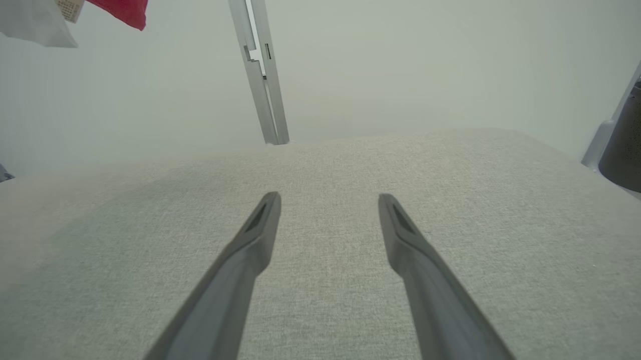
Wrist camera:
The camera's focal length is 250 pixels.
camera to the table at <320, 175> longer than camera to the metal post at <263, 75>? No
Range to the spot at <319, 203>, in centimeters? Approximately 27.1 centimeters.
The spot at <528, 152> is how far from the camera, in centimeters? Around 34.1 centimeters.
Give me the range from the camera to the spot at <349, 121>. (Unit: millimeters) That's 704 millimeters.
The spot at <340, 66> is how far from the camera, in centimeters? Estimated at 62.6 centimeters.
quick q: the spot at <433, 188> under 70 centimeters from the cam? Yes
